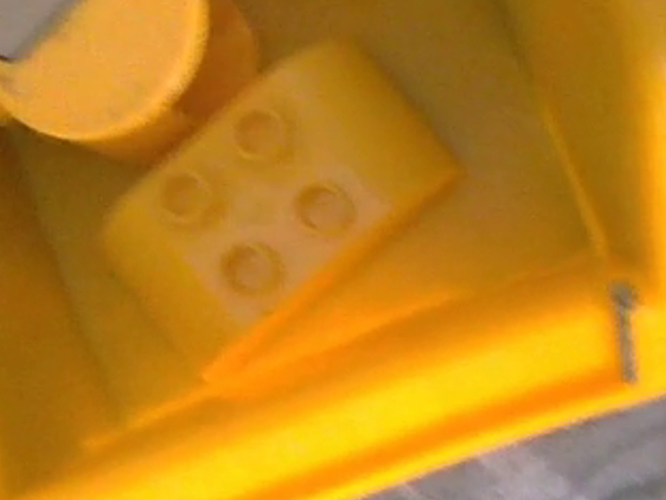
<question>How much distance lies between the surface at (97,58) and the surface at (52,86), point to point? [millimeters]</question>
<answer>9 millimeters</answer>
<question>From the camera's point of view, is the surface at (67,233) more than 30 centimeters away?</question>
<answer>no</answer>
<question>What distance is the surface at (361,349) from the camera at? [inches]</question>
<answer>5.0 inches</answer>
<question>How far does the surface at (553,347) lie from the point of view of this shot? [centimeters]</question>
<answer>11.8 centimeters</answer>
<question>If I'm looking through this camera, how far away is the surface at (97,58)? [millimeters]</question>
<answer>141 millimeters</answer>
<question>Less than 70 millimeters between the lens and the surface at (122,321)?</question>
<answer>no</answer>
